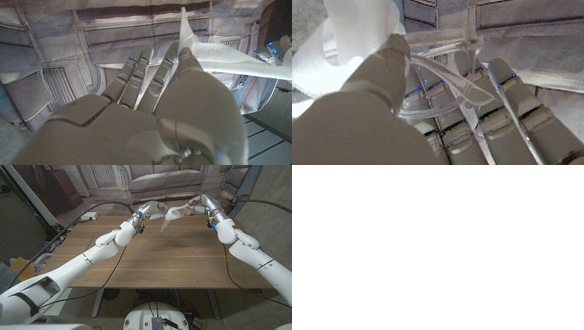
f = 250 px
A string stretched from the point at (566, 35) to the point at (518, 70) would measure 4.8 inches.
A string stretched from the point at (492, 104) to the point at (397, 53) would measure 2.0 inches.
A string stretched from the point at (491, 0) to the point at (502, 83) would measure 21.3 inches.
